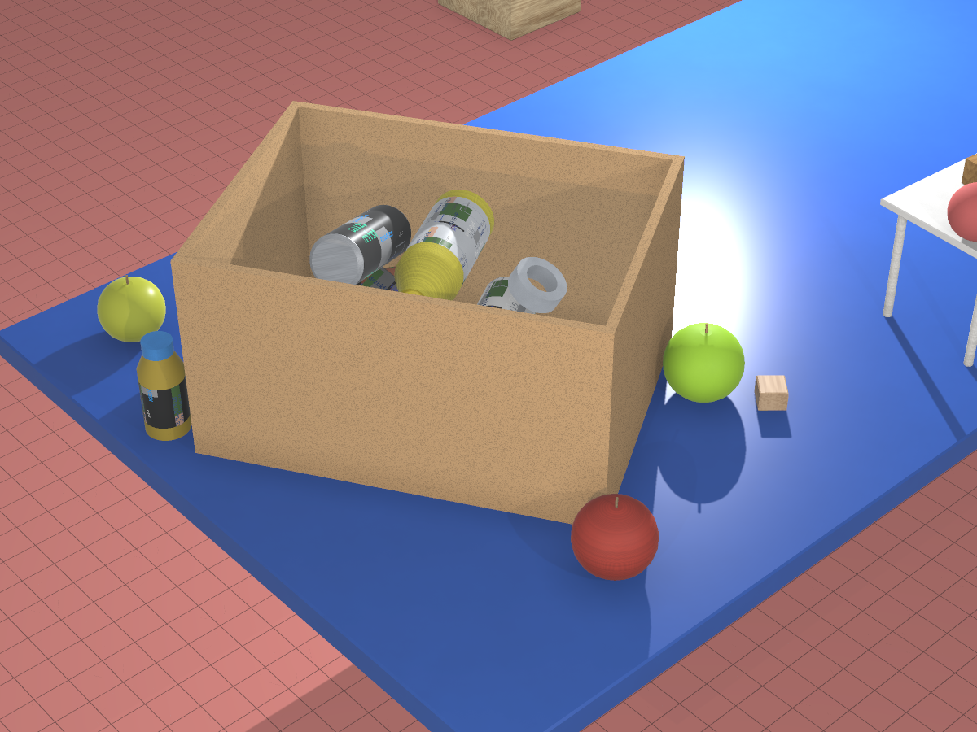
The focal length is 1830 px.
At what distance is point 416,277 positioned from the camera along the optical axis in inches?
65.83

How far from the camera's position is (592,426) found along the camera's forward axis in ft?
5.202

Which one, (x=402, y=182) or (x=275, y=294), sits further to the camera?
(x=402, y=182)

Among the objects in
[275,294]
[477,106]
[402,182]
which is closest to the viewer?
[275,294]

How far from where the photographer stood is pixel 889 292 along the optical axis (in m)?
1.897

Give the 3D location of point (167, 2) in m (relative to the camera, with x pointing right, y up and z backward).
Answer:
(-0.756, 0.855, -4.304)

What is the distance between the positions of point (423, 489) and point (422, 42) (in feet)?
8.515

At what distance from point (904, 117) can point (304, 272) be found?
802 mm

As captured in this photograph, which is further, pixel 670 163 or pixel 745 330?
pixel 745 330

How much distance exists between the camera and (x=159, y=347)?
1703mm

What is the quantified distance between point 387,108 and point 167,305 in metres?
2.023

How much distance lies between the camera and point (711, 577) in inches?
63.14

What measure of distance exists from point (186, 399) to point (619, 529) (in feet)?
1.495

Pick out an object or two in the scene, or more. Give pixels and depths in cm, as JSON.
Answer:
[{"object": "block", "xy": [771, 393], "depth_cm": 177.7}]

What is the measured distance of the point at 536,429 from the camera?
1606 millimetres

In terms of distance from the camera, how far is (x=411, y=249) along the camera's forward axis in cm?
169.7

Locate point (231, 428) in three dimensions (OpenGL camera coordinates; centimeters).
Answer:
(-24.0, -5.8, -170.9)

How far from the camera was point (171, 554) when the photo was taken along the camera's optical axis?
2.794 meters
